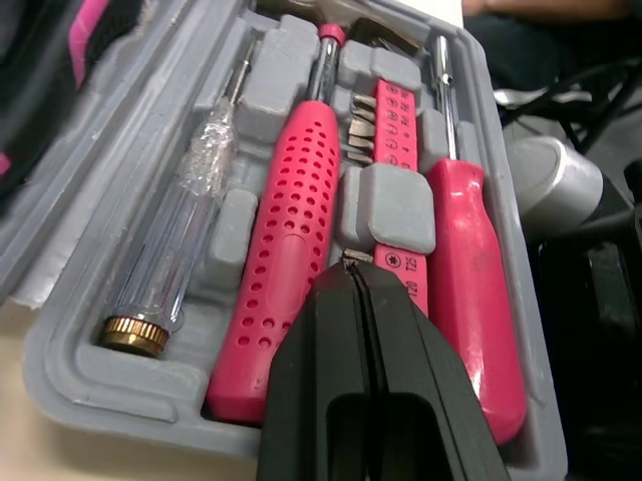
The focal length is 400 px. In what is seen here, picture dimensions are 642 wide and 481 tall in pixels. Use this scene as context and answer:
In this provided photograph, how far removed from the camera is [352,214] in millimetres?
113

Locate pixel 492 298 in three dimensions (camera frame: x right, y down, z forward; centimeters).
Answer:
(4.4, 1.4, 10.0)

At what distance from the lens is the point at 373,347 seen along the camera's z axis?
6.4 centimetres

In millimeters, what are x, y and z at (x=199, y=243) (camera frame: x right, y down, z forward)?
(-30, 0, 99)

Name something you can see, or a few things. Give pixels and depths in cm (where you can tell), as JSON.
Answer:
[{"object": "pink-handled hammer", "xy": [289, 234], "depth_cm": 10.0}, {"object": "pink screwdriver", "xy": [478, 301], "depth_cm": 9.9}, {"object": "clear-handled screwdriver", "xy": [170, 263]}]

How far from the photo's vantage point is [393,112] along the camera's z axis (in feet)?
0.465

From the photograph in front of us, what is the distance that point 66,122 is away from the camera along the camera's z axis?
0.103m

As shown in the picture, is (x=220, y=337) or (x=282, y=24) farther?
(x=282, y=24)

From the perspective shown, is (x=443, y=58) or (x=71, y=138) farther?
(x=443, y=58)

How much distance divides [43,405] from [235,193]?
62 mm

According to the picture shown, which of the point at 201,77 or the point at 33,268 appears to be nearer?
the point at 33,268

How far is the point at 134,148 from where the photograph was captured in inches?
4.00

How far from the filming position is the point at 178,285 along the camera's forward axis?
9.3cm

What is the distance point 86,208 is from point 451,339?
91 mm

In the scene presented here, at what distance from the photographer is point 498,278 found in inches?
4.12

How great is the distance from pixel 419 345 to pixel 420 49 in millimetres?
155

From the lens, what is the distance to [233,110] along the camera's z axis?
0.124m

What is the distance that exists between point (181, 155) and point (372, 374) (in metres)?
0.081
